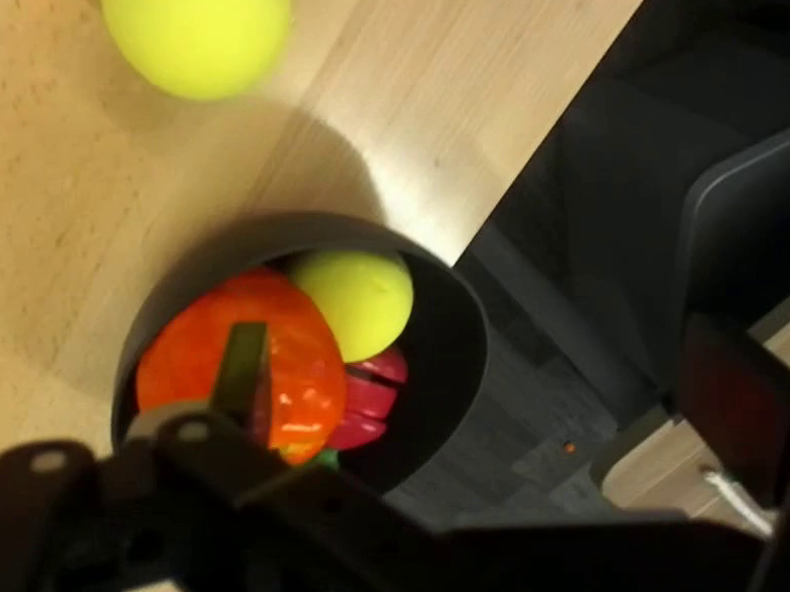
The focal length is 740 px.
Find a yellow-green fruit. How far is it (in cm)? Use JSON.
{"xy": [195, 7], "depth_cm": 21.7}
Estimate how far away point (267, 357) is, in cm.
14.2
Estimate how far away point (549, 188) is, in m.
1.586
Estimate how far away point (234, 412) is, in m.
0.123
